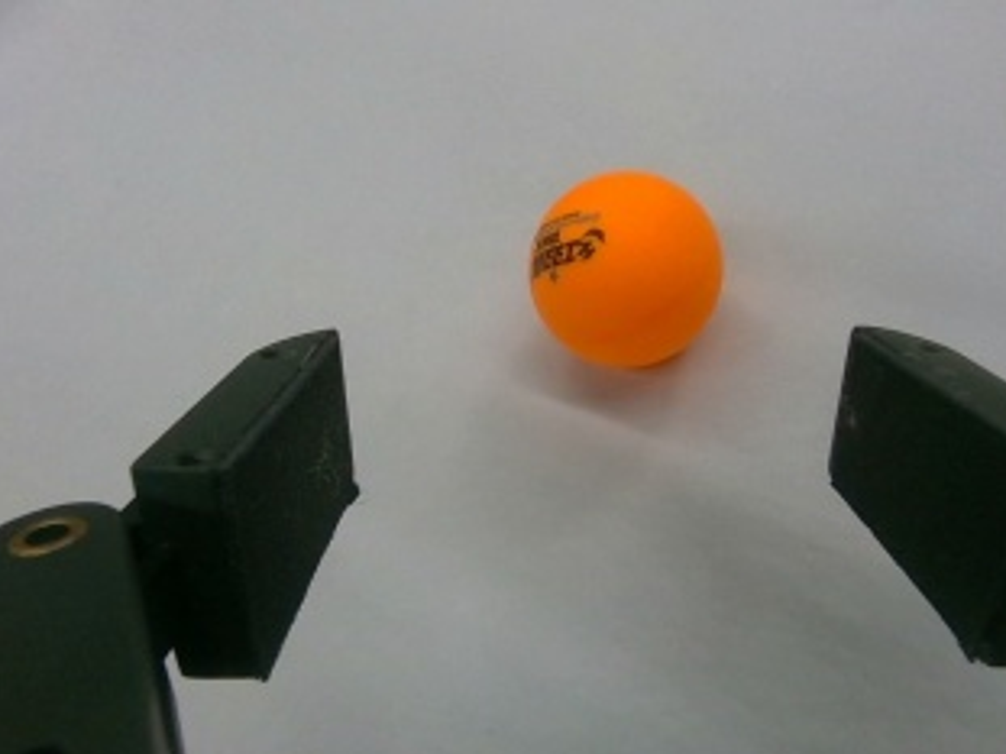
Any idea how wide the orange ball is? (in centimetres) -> 3.6 centimeters
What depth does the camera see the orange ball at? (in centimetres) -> 12.8 centimeters
